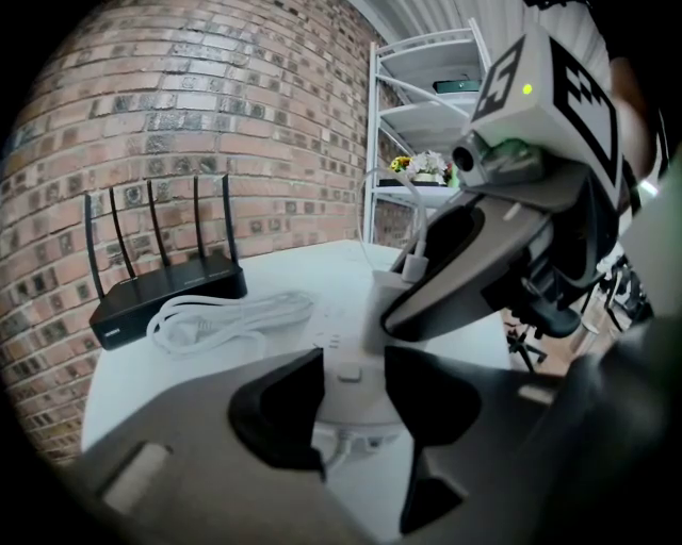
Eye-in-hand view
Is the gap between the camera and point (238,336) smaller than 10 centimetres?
no

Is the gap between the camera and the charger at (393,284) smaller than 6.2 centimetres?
no

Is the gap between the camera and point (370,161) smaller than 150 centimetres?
yes

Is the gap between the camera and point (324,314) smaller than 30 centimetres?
yes

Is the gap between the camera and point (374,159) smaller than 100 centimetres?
yes

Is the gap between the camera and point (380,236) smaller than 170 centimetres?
yes

